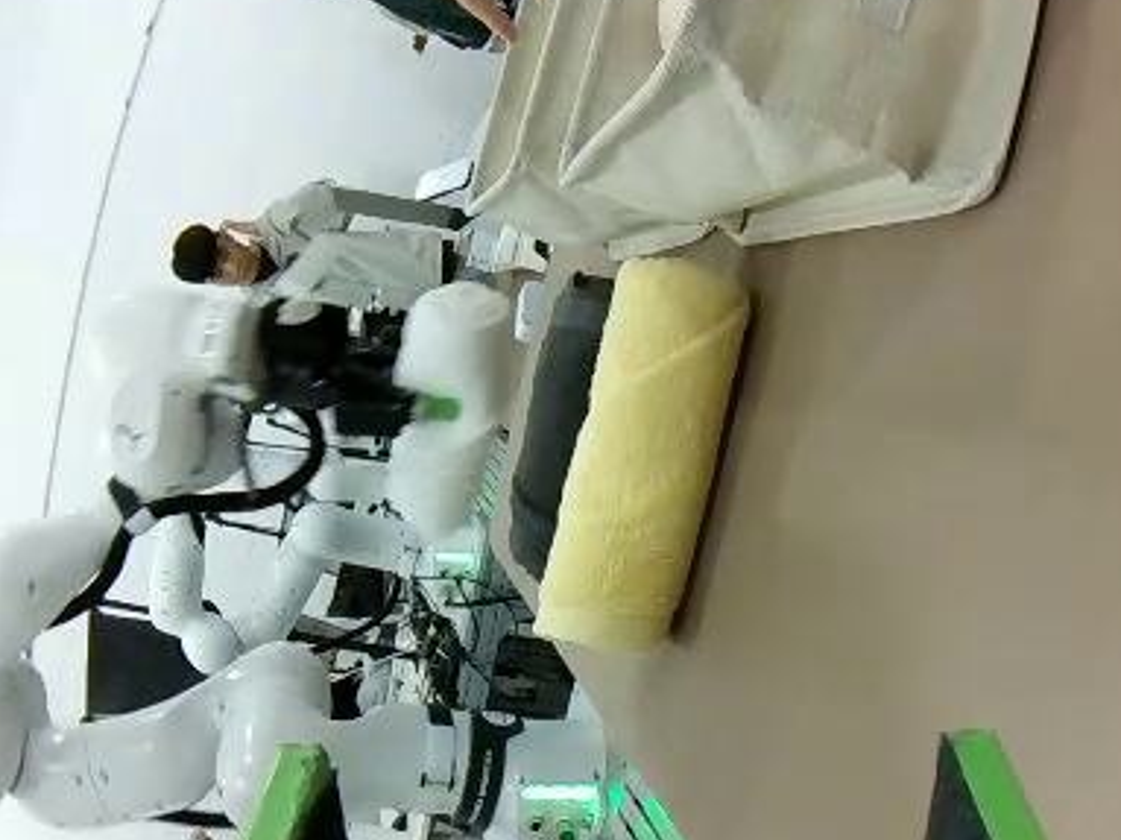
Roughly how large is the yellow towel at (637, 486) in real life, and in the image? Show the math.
Actual span ≈ 21.1 cm
Endpoints: (597, 646), (694, 263)
Span in pixels = √((694 - 597)² + (646 - 263)²) = 395 px
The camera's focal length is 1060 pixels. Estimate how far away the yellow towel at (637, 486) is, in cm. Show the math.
Depth = focal length × actual span / span in pixels = 1060 × 21.1 / 395 = 56.6 cm
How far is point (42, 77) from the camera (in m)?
3.788
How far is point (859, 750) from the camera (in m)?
0.392
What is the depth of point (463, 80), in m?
4.602
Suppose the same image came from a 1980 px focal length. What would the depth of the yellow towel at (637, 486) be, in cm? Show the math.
Depth = focal length × actual span / span in pixels = 1980 × 21.1 / 395 = 105.8 cm
